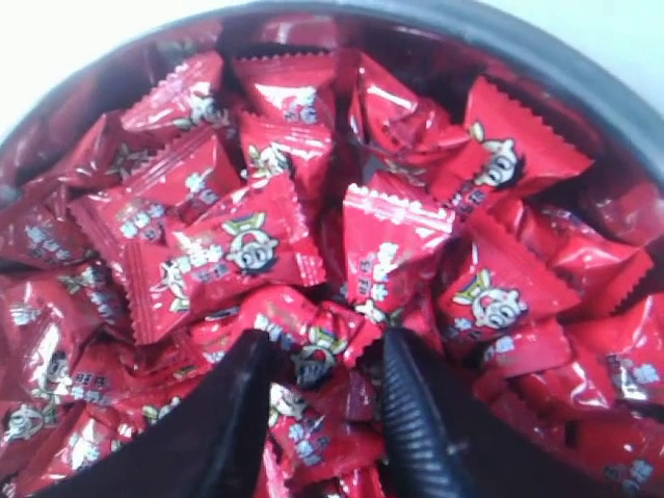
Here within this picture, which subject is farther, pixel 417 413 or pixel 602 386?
pixel 602 386

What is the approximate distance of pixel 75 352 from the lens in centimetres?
14.6

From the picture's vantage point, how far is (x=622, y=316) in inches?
5.00

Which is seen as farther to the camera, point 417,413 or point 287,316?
point 287,316

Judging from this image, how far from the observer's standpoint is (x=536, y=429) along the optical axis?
0.404ft

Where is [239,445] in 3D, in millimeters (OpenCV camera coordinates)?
(-15, 31, 84)

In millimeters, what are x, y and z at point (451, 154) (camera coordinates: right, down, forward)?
(29, -23, 122)

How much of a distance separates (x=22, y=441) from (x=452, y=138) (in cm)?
16.5

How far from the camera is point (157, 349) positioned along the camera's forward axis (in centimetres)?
15.6

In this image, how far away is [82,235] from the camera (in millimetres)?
156

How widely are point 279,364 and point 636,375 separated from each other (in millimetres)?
85

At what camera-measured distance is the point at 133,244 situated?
14.5 centimetres

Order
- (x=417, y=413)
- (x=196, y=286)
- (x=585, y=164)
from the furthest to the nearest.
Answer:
(x=196, y=286) → (x=585, y=164) → (x=417, y=413)

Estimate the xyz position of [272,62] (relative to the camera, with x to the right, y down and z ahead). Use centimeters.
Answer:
(-1.6, -4.9, 13.3)

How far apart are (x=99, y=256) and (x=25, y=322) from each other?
0.100ft

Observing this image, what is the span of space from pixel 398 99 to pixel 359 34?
1.7 centimetres

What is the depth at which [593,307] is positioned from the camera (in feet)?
0.430

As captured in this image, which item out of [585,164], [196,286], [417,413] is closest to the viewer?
[417,413]

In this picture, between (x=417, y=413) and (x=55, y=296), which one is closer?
(x=417, y=413)

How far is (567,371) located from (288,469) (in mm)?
74

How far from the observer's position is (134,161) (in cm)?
15.1

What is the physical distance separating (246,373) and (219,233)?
4.7cm

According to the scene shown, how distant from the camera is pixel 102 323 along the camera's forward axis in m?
0.148
